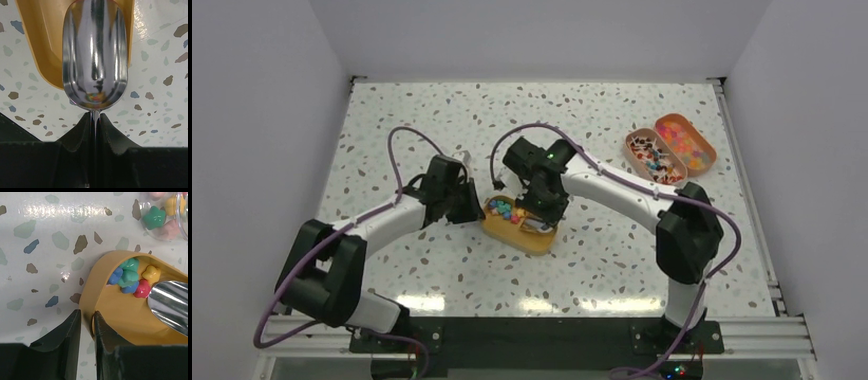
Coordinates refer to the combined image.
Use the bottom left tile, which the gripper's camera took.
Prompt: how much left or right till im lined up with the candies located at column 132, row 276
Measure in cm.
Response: Looks like 4.5 cm right.

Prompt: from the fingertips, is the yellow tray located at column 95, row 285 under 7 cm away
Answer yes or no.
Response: Yes

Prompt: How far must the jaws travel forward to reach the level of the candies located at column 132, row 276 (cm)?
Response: Approximately 2.8 cm.

